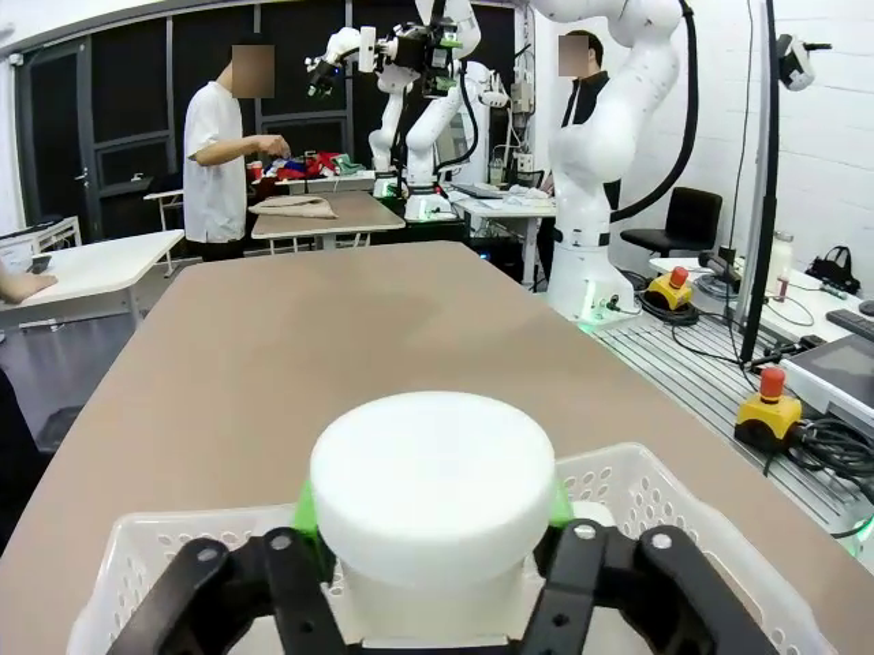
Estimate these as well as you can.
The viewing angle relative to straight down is 68 degrees.
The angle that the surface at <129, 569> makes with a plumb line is 10 degrees.
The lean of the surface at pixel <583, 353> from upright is 90 degrees.
